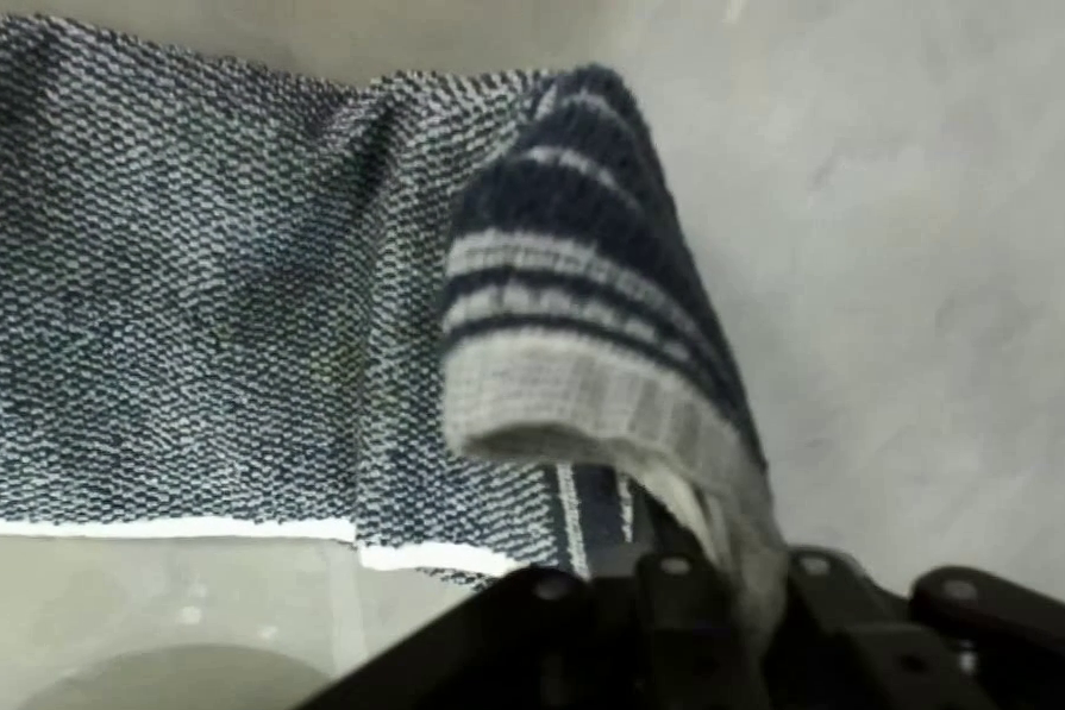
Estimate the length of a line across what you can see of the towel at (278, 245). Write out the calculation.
Real size ≈ 14.1 cm
Edge pixels: (256, 534), (292, 75)
Size in pixels = √((292 − 256)² + (534 − 75)²) = 460 px
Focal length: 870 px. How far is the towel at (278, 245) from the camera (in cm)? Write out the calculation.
Depth = focal length × real size / size in pixels = 870 × 14.1 / 460 = 26.7 cm
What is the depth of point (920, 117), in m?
0.31
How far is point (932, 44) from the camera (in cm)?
29.6
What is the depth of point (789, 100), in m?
0.29
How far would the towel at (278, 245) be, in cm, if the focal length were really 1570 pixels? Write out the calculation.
Depth = focal length × real size / size in pixels = 1570 × 14.1 / 460 = 48.1 cm
